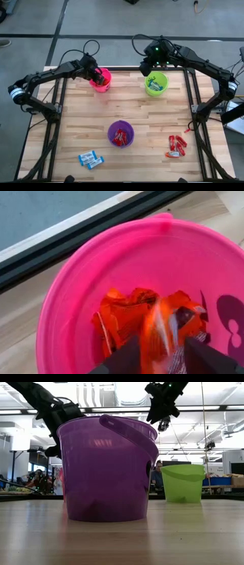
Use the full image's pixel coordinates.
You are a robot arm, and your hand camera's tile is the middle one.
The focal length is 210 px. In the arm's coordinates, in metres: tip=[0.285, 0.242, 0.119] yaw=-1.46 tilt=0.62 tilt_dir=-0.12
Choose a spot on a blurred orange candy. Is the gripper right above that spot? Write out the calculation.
Blurred orange candy: at (158, 352)
Where the gripper would land: (149, 349)
Gap right in the image ≈ 0.006 m
Gap up in the image ≈ -0.003 m
Image right, in the arm's axes = (cos(yaw), sin(yaw)) = (cos(-1.46), sin(-1.46)) = (0.111, -0.994)
Image up, in the arm's axes = (-sin(yaw), cos(yaw)) = (0.994, 0.111)
Move = gap right * image right + gap up * image up = 0.006 * (0.111, -0.994) + (-0.003) * (0.994, 0.111) = (-0.002, -0.006) m
Goal = tip + move = (0.285, 0.242) + (-0.002, -0.006) = (0.283, 0.236) m
Distance to move = sqrt((-0.002)^2 + (-0.006)^2) = 0.006 m
Lined up (within 0.02 m)? 0.006 < 0.02, so yes
